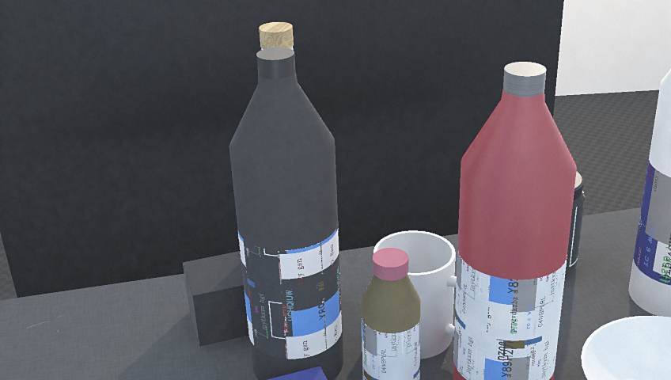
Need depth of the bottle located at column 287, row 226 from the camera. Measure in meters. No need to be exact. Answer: About 0.70 metres.
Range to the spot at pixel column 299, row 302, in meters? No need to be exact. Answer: About 0.73 metres.
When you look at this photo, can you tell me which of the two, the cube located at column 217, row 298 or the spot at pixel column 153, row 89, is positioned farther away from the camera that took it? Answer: The spot at pixel column 153, row 89.
